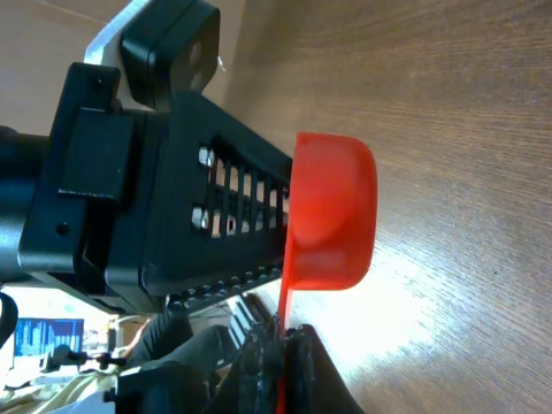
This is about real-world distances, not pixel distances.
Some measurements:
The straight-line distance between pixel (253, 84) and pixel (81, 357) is 154 cm.
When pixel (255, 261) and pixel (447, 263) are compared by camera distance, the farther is pixel (447, 263).
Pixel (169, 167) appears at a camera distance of 11 cm.
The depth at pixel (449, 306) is 23 cm.
